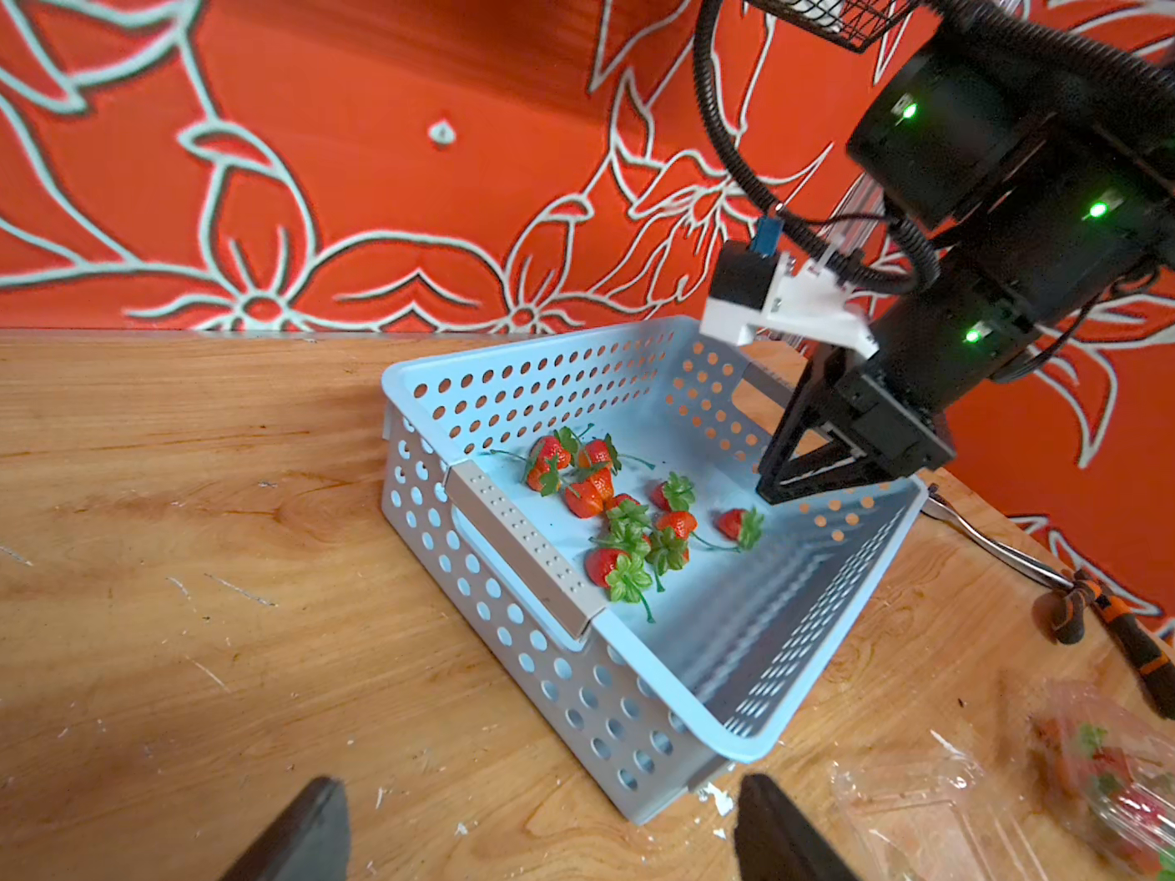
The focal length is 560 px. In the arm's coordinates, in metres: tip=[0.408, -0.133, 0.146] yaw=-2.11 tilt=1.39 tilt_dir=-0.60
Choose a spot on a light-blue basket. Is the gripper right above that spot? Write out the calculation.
Light-blue basket: at (679, 697)
Where the gripper would land: below the picture
Offset right in the picture ~ 0.062 m
Offset up in the picture ~ 0.060 m
Picture right, in the arm's axes = (cos(yaw), sin(yaw)) = (cos(-2.11), sin(-2.11)) = (-0.513, -0.858)
Picture up, in the arm's axes = (-sin(yaw), cos(yaw)) = (0.858, -0.513)
Move = offset right * picture right + offset up * picture up = 0.062 * (-0.513, -0.858) + 0.060 * (0.858, -0.513) = (0.020, -0.084) m
Target = tip + move = (0.408, -0.133) + (0.020, -0.084) = (0.428, -0.217) m
Distance to move = sqrt(0.020**2 + (-0.084)**2) = 0.086 m
Lined up (within 0.02 m)? 0.086 >= 0.02, so no
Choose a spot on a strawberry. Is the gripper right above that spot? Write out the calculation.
Strawberry: at (741, 523)
Where the gripper would land: below the picture
Offset right in the picture ~ 0.182 m
Offset up in the picture ~ 0.249 m
Picture right, in the arm's axes = (cos(yaw), sin(yaw)) = (cos(-2.11), sin(-2.11)) = (-0.513, -0.858)
Picture up, in the arm's axes = (-sin(yaw), cos(yaw)) = (0.858, -0.513)
Move = offset right * picture right + offset up * picture up = 0.182 * (-0.513, -0.858) + 0.249 * (0.858, -0.513) = (0.120, -0.284) m
Target = tip + move = (0.408, -0.133) + (0.120, -0.284) = (0.528, -0.417) m
Distance to move = sqrt(0.120**2 + (-0.284)**2) = 0.308 m
Lined up (within 0.02 m)? 0.308 >= 0.02, so no
